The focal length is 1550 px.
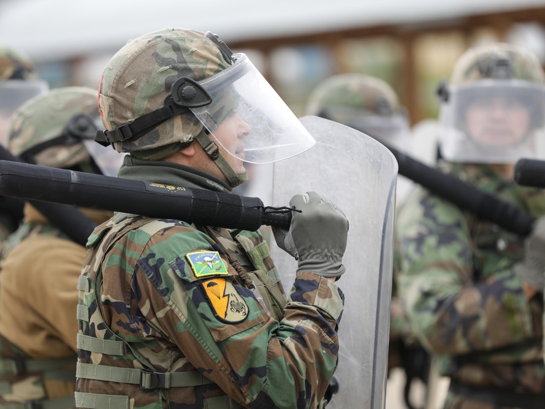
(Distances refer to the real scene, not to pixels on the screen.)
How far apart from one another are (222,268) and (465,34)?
1810 cm

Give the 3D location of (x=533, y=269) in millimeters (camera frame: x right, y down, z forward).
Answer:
(1162, 289, 6879)

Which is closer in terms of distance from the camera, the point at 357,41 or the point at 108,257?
the point at 108,257

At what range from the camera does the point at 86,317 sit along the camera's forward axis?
4.21 metres

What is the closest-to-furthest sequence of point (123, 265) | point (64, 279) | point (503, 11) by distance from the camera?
point (123, 265)
point (64, 279)
point (503, 11)

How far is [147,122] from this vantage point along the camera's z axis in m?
4.14

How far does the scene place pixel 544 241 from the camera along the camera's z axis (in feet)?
22.5

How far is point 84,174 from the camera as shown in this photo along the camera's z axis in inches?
155

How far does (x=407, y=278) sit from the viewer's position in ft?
24.5

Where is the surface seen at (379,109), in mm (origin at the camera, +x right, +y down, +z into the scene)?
(777, -692, 11258)

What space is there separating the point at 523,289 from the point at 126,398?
327 cm

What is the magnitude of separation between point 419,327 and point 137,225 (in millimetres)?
3375

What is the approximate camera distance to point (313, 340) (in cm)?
391

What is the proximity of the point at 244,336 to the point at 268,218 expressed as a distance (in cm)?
64

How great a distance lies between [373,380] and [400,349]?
5.57 metres

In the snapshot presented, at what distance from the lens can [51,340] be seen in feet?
18.9

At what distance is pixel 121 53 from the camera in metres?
4.24

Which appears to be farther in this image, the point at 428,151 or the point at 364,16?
the point at 364,16

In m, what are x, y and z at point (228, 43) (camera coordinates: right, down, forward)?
(-0.71, -2.63, 25.23)

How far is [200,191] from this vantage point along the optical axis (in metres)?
4.18

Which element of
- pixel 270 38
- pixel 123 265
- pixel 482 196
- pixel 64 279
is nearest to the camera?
pixel 123 265

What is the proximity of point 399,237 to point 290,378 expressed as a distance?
164 inches

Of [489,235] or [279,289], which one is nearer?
[279,289]
